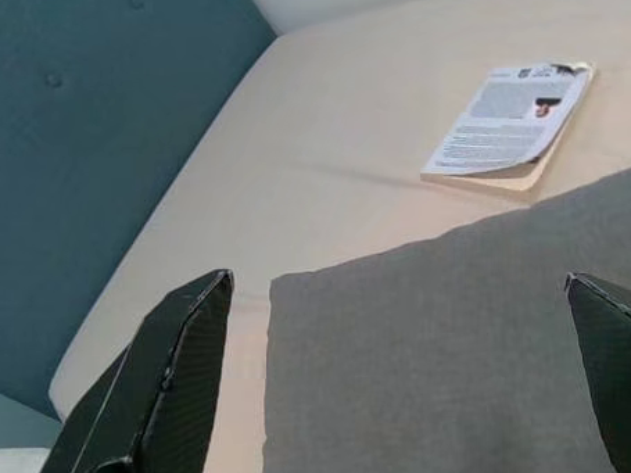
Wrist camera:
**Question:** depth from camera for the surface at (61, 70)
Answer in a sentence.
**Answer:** The z-distance from the camera to the surface at (61, 70) is 89.0 cm.

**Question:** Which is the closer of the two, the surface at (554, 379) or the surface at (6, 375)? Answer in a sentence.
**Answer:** Looking at the surface at (554, 379) and the surface at (6, 375), what sits nearer the lens is the surface at (554, 379).

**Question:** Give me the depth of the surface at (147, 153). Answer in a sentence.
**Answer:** The surface at (147, 153) appears at a camera distance of 98.7 cm.

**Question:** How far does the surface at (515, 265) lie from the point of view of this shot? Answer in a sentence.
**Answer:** The depth at the surface at (515, 265) is 41.3 cm.

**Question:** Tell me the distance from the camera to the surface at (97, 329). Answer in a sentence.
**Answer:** Looking through the camera, the surface at (97, 329) is about 87.6 cm away.

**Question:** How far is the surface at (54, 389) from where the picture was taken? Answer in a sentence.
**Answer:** The depth at the surface at (54, 389) is 85.9 cm.

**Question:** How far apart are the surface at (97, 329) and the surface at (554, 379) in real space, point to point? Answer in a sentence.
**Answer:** The actual distance between the surface at (97, 329) and the surface at (554, 379) is close to 71.3 cm.

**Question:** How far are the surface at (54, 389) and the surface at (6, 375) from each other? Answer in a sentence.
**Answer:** The surface at (54, 389) and the surface at (6, 375) sit about 9.7 cm from each other.

